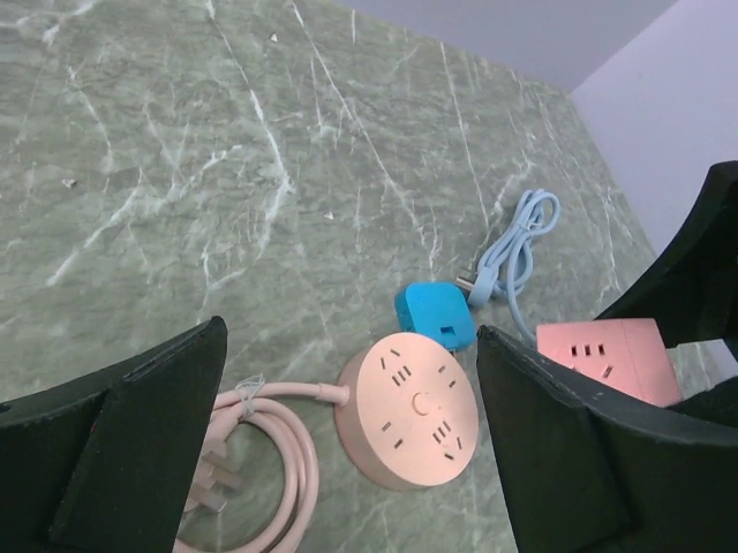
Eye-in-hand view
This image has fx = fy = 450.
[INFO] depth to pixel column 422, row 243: 16.3 in
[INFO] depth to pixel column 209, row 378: 5.3 in
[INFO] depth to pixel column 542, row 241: 21.1 in
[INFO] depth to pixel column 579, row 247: 22.9 in
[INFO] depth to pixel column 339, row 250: 14.0 in
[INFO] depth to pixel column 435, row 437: 11.5 in
